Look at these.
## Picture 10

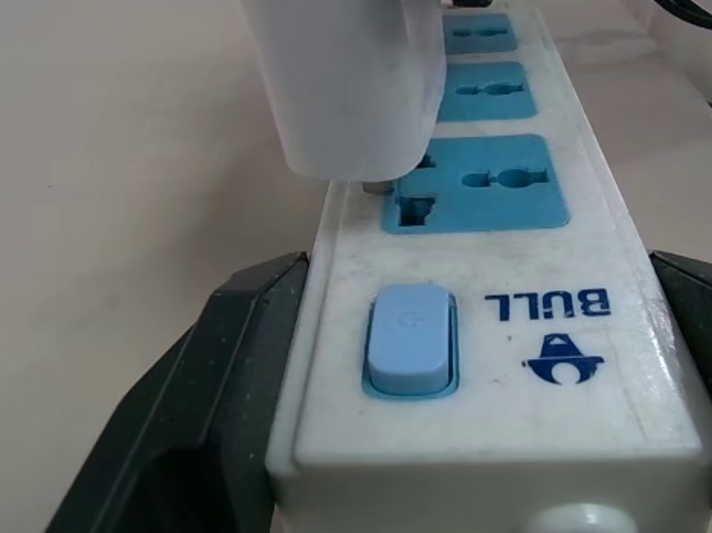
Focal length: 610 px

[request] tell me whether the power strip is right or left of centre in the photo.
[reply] right
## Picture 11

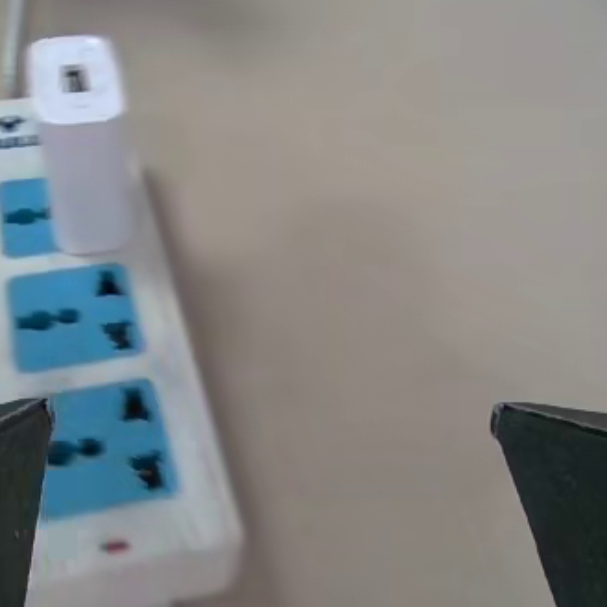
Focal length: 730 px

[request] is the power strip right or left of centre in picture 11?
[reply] left
